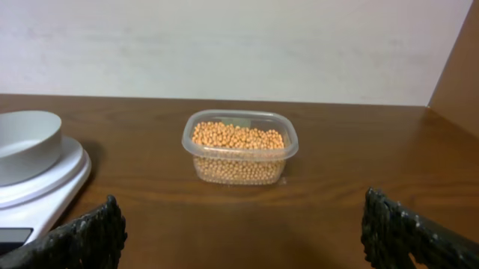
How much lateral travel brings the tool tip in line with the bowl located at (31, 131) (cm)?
29.5cm left.
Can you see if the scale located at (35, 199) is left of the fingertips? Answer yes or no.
Yes.
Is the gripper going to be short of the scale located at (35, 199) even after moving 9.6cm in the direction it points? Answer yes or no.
Yes.
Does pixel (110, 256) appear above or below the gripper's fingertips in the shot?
Below.
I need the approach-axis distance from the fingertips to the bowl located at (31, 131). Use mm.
238mm.
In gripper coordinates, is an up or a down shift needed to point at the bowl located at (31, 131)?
Down.
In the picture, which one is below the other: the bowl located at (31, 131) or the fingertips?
The fingertips.
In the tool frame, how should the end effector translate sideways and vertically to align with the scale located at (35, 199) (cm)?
23.8cm left, 11.6cm down.
